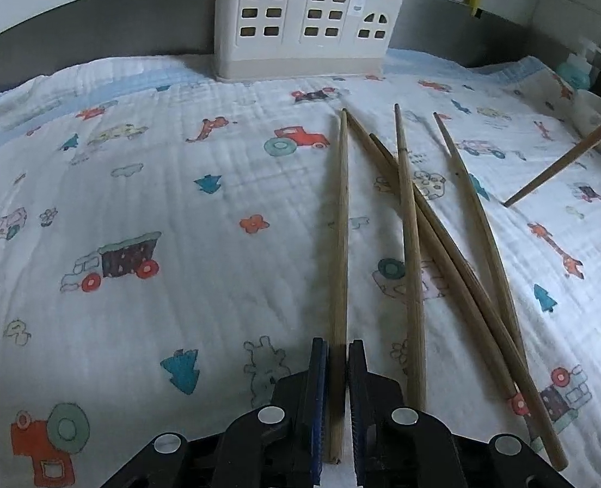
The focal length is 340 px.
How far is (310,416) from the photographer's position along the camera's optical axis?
0.079 meters

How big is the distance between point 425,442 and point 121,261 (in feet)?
0.486

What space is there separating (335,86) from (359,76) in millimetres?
59

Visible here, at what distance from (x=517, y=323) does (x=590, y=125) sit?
16.14 inches

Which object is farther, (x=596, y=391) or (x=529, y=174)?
(x=529, y=174)

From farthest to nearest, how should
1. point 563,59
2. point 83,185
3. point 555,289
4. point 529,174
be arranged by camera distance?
point 563,59, point 529,174, point 83,185, point 555,289

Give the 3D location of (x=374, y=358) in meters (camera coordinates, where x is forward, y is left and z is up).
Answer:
(0.125, -0.029, -0.045)

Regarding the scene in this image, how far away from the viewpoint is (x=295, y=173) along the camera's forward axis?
0.656ft

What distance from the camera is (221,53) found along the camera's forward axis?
0.281 metres

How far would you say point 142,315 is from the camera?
13.0 cm

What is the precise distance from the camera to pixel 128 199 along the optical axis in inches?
6.95

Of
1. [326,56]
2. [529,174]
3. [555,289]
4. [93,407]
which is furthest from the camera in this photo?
[326,56]

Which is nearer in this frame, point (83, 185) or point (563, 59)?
point (83, 185)

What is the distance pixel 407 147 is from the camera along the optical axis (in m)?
0.232

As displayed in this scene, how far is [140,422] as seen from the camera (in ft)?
0.328

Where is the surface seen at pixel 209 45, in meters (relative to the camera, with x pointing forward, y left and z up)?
(0.338, 0.113, 0.235)

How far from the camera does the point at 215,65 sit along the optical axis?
30.0 centimetres

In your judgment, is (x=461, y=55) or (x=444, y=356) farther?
(x=461, y=55)

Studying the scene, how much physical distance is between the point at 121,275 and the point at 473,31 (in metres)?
0.600

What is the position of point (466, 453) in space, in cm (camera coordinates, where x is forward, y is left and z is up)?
(6.2, -3.9, -5.0)

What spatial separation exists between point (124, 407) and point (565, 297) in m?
0.229

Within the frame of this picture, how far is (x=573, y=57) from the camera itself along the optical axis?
1.181ft

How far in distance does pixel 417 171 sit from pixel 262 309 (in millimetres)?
142
